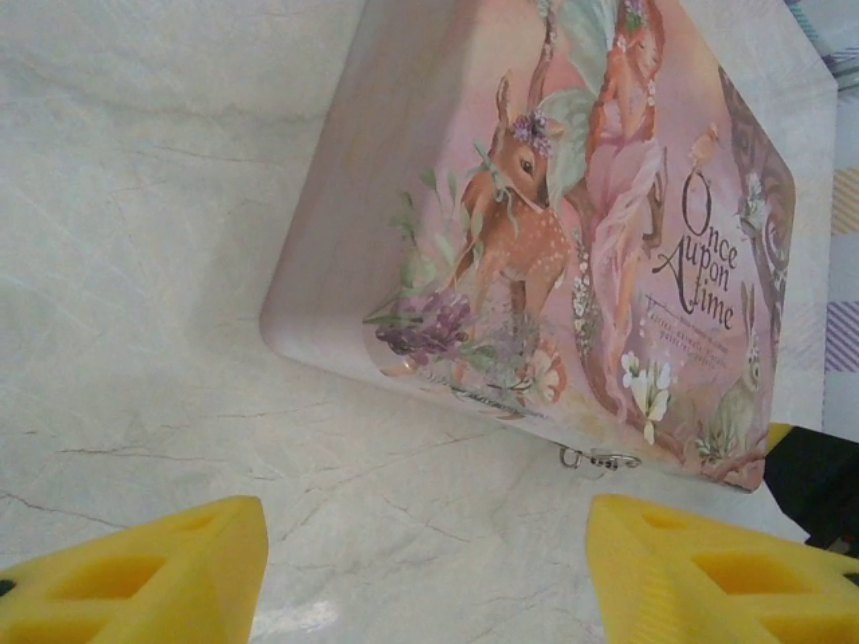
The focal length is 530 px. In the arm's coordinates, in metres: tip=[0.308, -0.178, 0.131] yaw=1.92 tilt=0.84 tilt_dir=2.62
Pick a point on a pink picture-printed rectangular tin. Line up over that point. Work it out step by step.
Pink picture-printed rectangular tin: pixel (595, 227)
Going straight down, the gripper lands at: (208, 441)
Error right in the image ≈ 0.091 m
Error up in the image ≈ 0.070 m
Image right, in the arm's axes = (cos(yaw), sin(yaw)) = (cos(1.92), sin(1.92)) = (-0.342, 0.940)
Image up, in the arm's axes = (-sin(yaw), cos(yaw)) = (-0.940, -0.342)
Move = error right × image right + error up × image up = 0.091 × (-0.342, 0.940) + 0.070 × (-0.940, -0.342) = (-0.097, 0.062) m
Target = tip + move = (0.308, -0.178) + (-0.097, 0.062) = (0.211, -0.116) m
Distance to move = √((-0.097)² + 0.062²) = 0.115 m
Lined up already (within 0.02 m)? 0.115 ≥ 0.02, so no
